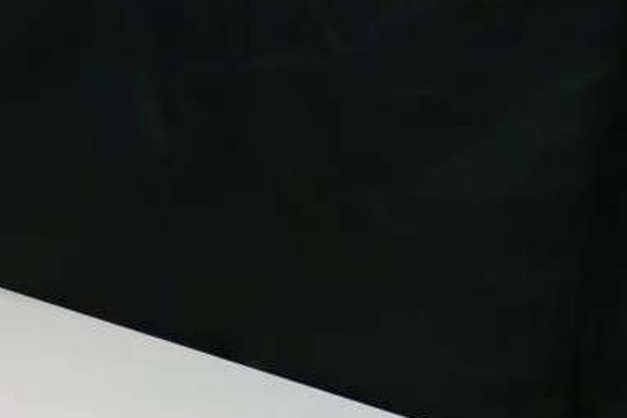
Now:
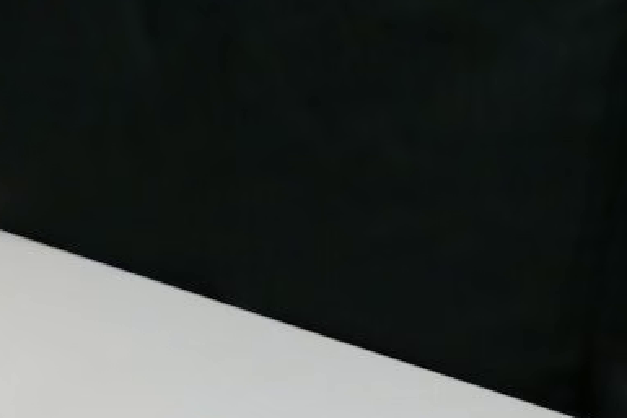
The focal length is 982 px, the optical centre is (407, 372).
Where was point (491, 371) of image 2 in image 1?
out of view
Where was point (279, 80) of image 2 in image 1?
[284, 160]
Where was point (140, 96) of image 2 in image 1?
[157, 174]
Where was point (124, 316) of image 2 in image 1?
[140, 375]
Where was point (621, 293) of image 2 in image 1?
[600, 351]
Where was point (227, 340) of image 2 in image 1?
[236, 397]
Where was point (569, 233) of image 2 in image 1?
[550, 296]
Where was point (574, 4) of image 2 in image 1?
[549, 92]
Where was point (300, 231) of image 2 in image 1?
[304, 296]
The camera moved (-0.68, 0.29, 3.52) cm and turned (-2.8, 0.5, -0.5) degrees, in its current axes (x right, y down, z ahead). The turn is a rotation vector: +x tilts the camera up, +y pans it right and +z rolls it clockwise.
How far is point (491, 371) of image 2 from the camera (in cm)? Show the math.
Same point in image 1: out of view, so can't triangulate
Estimated depth ≈ 48.7 cm
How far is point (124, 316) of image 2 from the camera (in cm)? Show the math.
Same point in image 1: (140, 375)
Lens distortion: small
Corrected for the turn = (140, 375) rotated by (2.8, -0.5, 0.5) degrees = (131, 325)
Shift in y = 325 - 316 = 9 px, too small to triangulate
Estimated depth ≈ 50.2 cm
